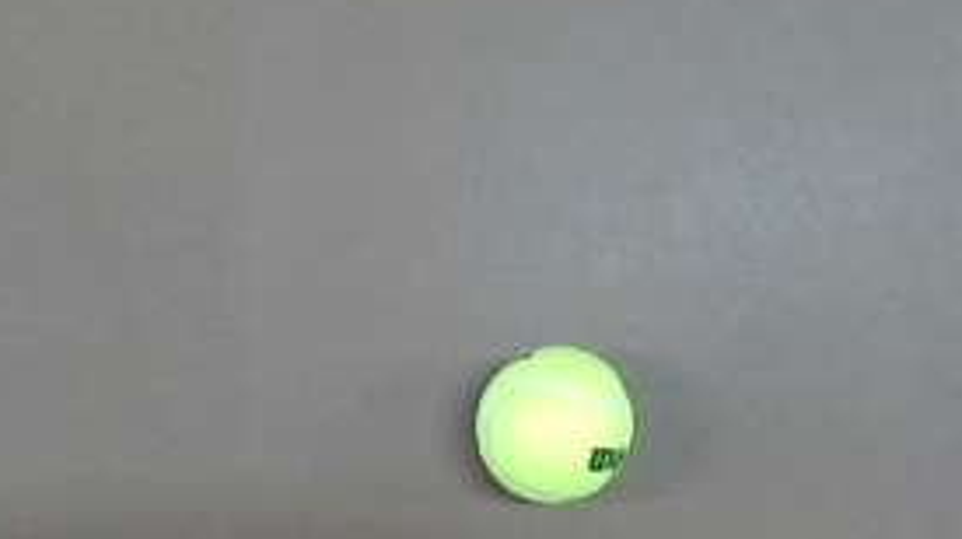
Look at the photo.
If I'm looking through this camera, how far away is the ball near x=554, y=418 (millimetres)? 566 mm
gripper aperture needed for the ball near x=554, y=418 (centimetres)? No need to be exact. 7 cm
